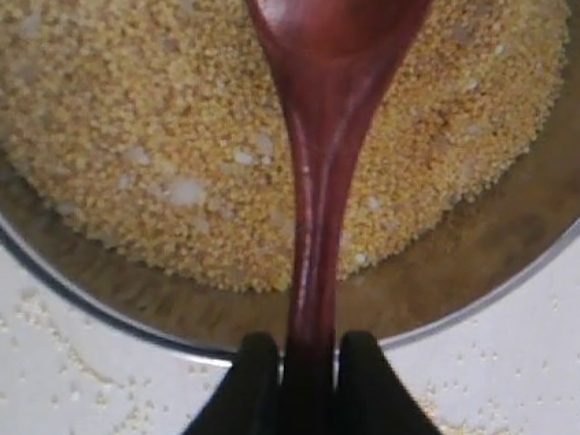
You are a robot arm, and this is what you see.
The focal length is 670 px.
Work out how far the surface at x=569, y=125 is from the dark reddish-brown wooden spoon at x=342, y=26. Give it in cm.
approx 6.9 centimeters
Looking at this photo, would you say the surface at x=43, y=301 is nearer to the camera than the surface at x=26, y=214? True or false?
False.
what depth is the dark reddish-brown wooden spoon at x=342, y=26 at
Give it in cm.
Estimated at 10.8 centimeters.
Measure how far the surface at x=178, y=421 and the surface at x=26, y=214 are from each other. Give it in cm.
Close to 12.5 centimeters.
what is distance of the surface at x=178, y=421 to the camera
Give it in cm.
Its depth is about 22.1 centimeters.
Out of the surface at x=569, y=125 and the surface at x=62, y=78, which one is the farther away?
I'd go with the surface at x=569, y=125.
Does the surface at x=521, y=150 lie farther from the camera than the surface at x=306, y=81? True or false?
True.
